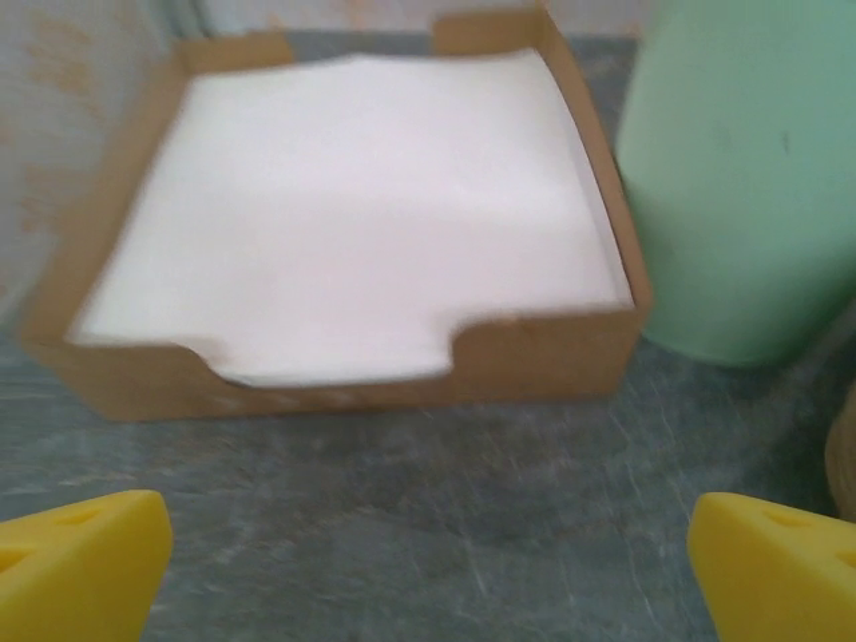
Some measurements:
Along the gripper's forward direction, how far do the fingertips have left to the napkin box @ <349, 228>?
=> 5.6 inches.
by how far is the napkin box @ <349, 228> above or below the gripper axis in the wrist cam image
=> Up by 0.5 inches.
hand lined up w/ the holder @ <749, 175> to within 2 inches? (yes/no)
=> No.
Looking at the image, how far left or right of the fingertips is the napkin box @ <349, 228>?
=> Left by 1.3 inches.
Ignoring left-right and up-down, how far ahead of the fingers along the tool axis is the holder @ <749, 175>?
=> 3.4 inches.
